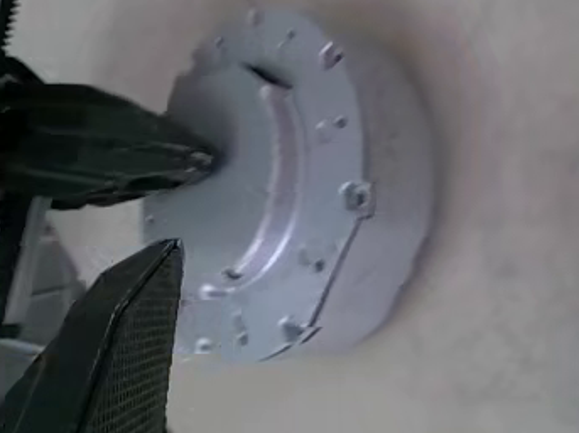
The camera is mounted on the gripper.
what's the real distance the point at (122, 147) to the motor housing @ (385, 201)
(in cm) 6.5
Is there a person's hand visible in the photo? No, there isn't.
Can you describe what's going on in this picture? A round, grey, drum-like part with bolts around its rim and a curved raised ridge on its face sits on a pale, plain surface. Two dark gripper fingers reach in from the left, with one of them over the part's face. The image is a little blurry.
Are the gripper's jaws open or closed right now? They are open.
